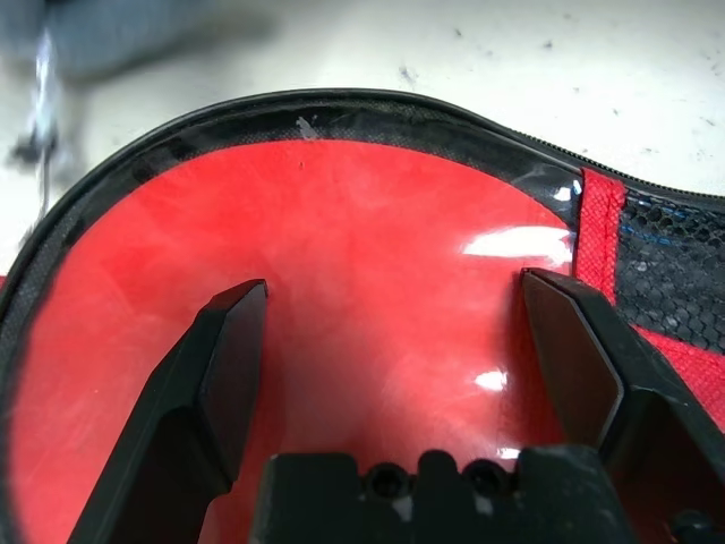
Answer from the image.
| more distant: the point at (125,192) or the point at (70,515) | the point at (125,192) |
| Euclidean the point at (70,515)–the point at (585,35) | 22 centimetres |
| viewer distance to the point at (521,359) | 12 centimetres |
